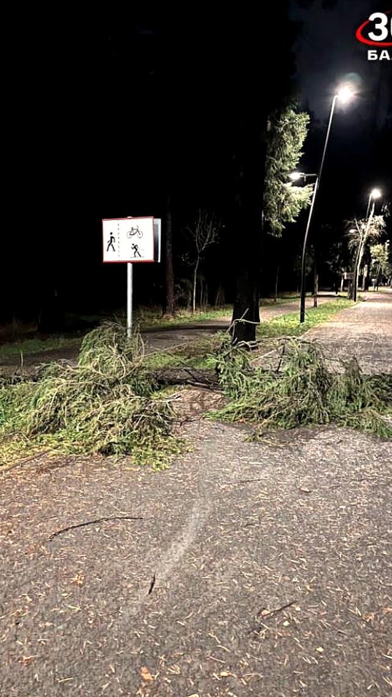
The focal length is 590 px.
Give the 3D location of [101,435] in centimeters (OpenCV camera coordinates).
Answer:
(-97, 90, 609)

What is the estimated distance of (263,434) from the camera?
6894 mm

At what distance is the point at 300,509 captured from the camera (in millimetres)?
4552

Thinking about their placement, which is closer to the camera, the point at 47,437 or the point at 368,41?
the point at 47,437

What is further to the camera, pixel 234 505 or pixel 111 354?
pixel 111 354

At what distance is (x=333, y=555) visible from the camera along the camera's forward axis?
3.76 meters

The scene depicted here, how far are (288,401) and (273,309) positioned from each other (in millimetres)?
24246

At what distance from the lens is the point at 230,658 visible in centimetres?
273

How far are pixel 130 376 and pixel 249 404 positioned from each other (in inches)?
60.3

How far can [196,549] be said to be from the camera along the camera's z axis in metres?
3.82

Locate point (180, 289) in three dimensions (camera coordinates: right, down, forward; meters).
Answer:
(-0.72, -2.78, 27.74)

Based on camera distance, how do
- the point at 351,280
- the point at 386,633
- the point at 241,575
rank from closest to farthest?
the point at 386,633
the point at 241,575
the point at 351,280

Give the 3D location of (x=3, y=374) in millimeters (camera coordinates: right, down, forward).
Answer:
(-2933, 394, 9055)

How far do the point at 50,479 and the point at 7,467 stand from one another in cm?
55

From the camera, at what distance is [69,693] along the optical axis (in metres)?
2.50

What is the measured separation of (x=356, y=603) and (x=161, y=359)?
27.1 feet

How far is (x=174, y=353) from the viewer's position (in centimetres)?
1242

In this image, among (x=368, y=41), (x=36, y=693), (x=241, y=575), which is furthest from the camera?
(x=368, y=41)

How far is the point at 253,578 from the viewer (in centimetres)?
345

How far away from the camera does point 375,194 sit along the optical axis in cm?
4213

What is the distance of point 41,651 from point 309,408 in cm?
506

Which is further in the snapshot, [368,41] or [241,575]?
[368,41]

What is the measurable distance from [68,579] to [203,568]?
2.63 feet
